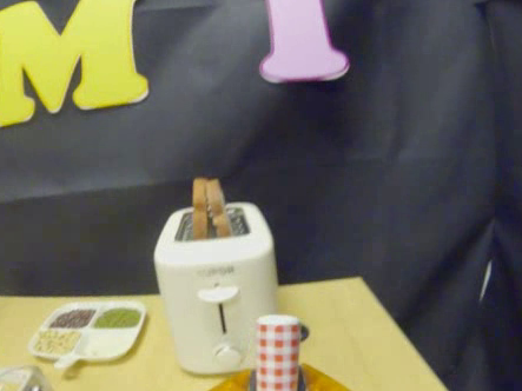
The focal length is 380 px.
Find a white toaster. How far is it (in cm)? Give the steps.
Position in the image: (218, 274)
Edges: (161, 296), (276, 281)
Size in pixels = sqrt((276 - 161)^2 + (296 - 281)^2) = 116 px
Physical size ≈ 11.6 cm
Distance from the camera = focal length * physical size / size in pixels = 380 * 11.6 / 116 = 38.0 cm
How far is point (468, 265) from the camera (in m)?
0.75
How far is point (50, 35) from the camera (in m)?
0.52
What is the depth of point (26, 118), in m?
0.56
